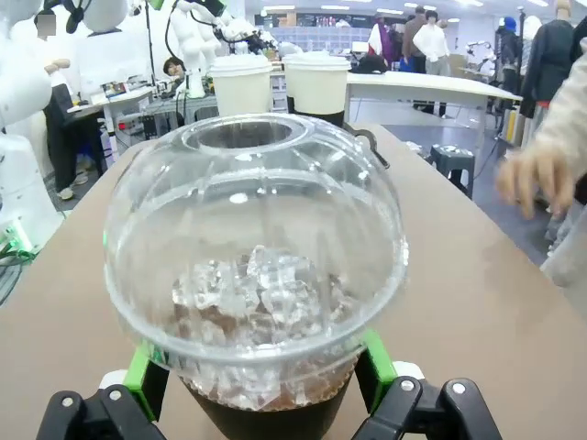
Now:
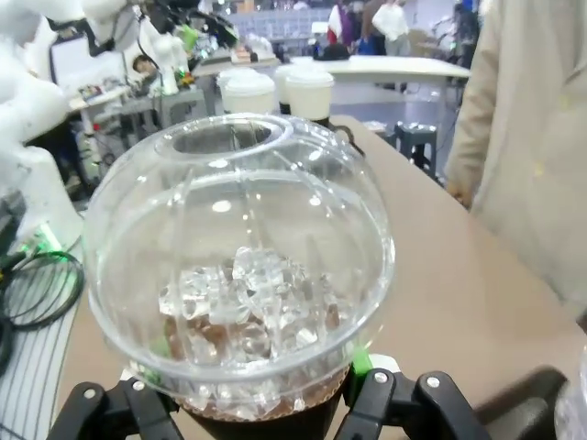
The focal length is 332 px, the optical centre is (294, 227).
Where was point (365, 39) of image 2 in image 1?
[405, 60]
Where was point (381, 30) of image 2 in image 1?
[421, 50]
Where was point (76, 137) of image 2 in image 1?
[102, 136]
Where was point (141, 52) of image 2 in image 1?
[170, 54]
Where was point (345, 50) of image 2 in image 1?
[382, 65]
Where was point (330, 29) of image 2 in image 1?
[371, 47]
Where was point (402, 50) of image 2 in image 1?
[442, 73]
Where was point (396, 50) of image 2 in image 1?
[436, 73]
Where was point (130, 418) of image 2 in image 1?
on the gripper
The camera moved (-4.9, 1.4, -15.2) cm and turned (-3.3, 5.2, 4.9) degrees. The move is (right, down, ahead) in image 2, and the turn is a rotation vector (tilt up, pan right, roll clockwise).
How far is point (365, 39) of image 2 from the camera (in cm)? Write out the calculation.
In image 1: (405, 60)
Lens distortion: too large to triangulate
Depth ≈ 489.3 cm
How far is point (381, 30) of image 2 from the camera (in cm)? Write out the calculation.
In image 1: (421, 50)
Lens distortion: too large to triangulate
Depth ≈ 429.6 cm
